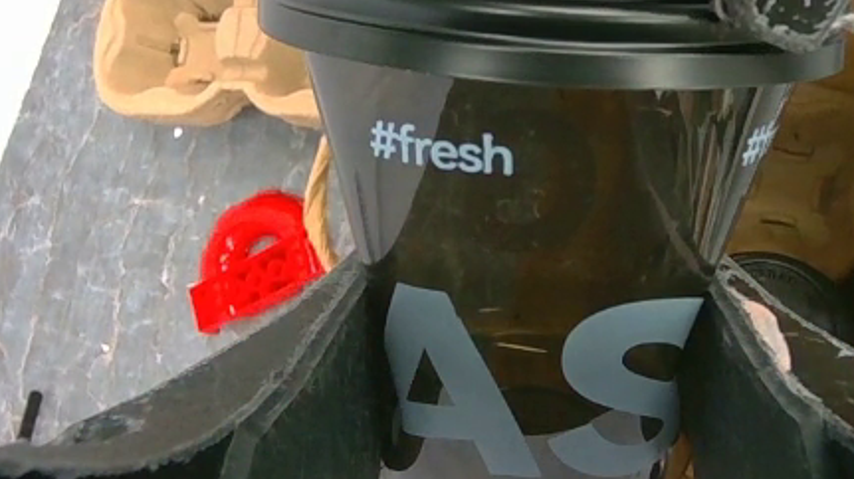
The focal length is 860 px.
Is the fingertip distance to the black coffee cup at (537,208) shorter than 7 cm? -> Yes
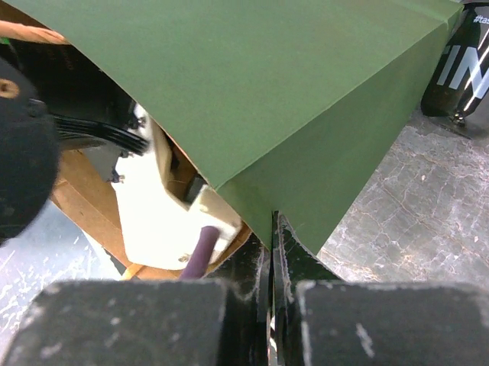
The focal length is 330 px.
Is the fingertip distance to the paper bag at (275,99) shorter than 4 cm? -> No
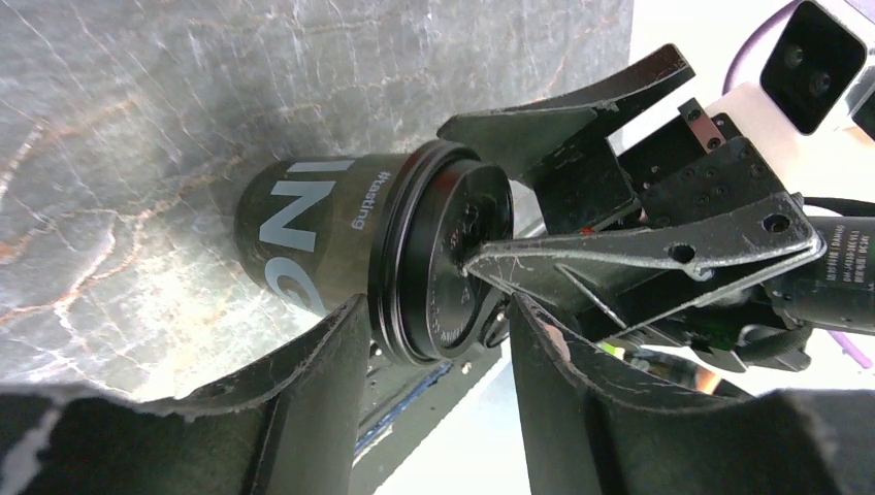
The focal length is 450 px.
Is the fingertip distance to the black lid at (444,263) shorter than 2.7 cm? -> Yes
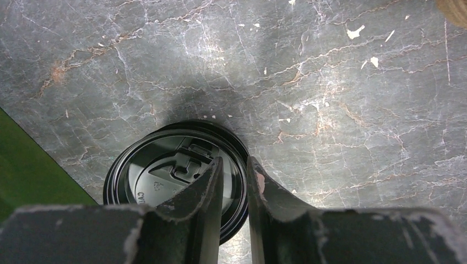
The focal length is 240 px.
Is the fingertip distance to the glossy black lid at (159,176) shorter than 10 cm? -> Yes
